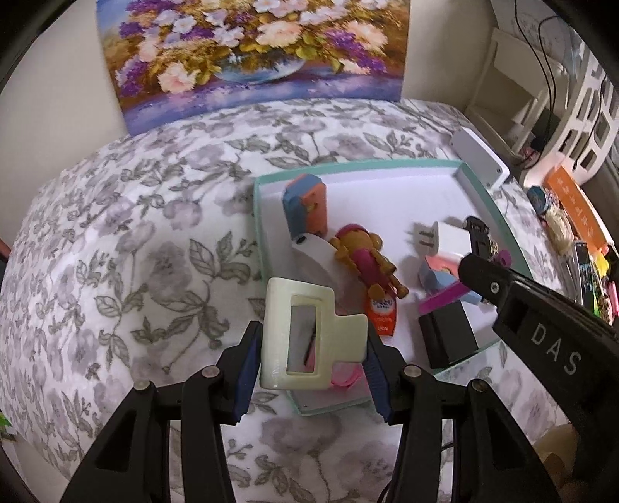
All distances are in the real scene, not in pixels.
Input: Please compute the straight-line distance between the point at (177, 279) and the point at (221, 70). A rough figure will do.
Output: 38cm or so.
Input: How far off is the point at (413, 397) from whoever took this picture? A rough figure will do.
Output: That's 6cm.
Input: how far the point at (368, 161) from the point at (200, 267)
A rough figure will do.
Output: roughly 22cm
